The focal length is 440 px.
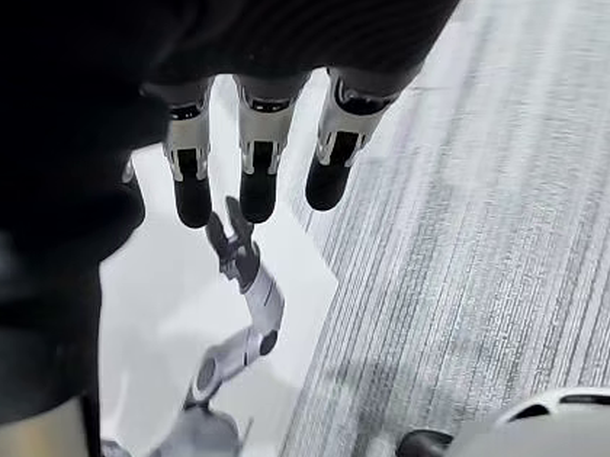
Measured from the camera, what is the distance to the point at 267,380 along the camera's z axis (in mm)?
421

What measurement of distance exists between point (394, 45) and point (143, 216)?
4.8 centimetres

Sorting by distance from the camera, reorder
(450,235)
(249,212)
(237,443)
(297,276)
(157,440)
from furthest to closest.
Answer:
(450,235) → (297,276) → (237,443) → (157,440) → (249,212)

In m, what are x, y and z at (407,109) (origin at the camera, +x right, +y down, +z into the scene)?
(0.133, -0.157, 0.644)

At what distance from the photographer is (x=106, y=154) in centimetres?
5.1

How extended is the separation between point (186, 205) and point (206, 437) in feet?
0.729

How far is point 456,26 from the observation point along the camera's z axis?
2.168 feet

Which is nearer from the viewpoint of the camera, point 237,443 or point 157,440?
point 157,440

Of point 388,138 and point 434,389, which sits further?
point 388,138

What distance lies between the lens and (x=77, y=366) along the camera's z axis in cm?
5.9

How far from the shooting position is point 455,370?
1.664ft

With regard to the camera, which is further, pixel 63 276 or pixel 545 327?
pixel 545 327

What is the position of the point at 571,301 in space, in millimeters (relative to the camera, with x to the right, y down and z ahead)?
(277, 80, 501)

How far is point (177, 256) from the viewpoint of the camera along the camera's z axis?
24.0cm

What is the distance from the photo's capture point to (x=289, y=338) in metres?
0.464

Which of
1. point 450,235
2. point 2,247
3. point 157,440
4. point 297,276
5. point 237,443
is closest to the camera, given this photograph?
point 2,247

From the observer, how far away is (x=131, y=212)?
0.060 m

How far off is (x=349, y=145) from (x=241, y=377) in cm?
25.7

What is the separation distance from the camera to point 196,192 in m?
0.160

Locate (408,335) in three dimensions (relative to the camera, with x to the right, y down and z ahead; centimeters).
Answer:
(12.3, 13.0, 53.5)

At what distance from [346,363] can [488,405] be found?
0.158 meters

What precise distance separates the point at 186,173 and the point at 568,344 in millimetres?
479

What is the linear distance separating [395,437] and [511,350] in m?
0.159
